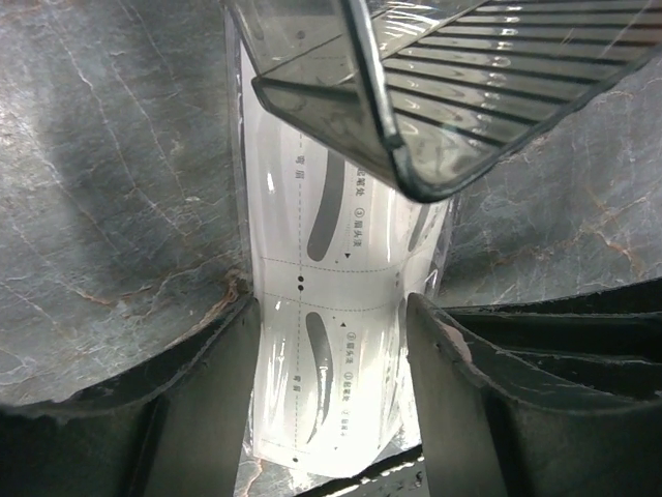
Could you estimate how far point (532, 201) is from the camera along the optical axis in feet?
0.62

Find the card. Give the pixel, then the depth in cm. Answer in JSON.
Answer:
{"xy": [344, 239], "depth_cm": 14.3}

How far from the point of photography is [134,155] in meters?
0.12

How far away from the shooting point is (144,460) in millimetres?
60

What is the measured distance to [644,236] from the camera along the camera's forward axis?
23.2 cm

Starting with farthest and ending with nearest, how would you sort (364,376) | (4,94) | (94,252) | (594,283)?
1. (594,283)
2. (364,376)
3. (94,252)
4. (4,94)

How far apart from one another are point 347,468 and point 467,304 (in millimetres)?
85

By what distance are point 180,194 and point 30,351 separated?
6.2cm

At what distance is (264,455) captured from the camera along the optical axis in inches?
6.94

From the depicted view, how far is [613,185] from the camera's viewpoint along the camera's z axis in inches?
8.13

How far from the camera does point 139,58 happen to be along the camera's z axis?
4.43 inches

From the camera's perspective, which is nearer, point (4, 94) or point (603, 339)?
point (4, 94)

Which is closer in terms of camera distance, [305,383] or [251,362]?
[251,362]

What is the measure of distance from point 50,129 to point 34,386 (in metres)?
0.08

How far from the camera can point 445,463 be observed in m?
0.09

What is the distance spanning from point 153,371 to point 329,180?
7.6 centimetres

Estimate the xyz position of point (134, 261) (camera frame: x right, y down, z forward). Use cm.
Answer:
(-5.7, 0.4, 13.1)

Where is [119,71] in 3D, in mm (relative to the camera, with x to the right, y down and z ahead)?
(-53, -44, 112)
